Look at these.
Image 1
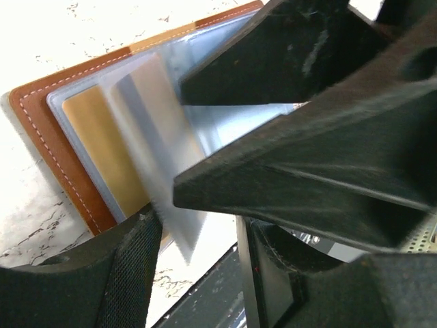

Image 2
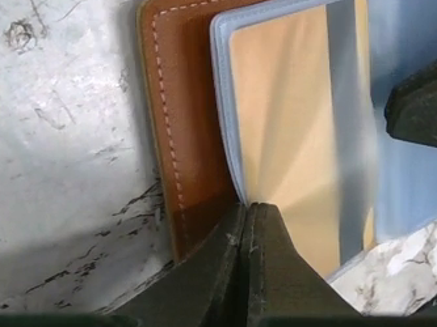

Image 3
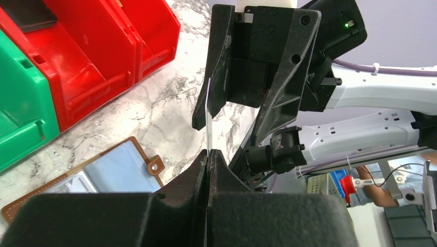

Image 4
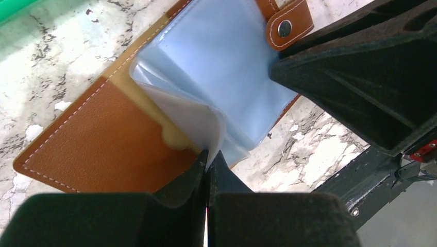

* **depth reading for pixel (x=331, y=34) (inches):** 5
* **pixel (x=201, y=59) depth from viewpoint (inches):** 5
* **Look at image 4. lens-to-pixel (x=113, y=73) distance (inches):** 4
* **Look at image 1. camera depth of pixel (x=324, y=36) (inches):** 6
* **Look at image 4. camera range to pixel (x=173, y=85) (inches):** 5
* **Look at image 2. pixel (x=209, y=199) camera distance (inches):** 6
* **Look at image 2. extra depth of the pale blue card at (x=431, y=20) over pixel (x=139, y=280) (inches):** 1
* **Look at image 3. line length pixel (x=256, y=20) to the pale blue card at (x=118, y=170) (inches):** 9
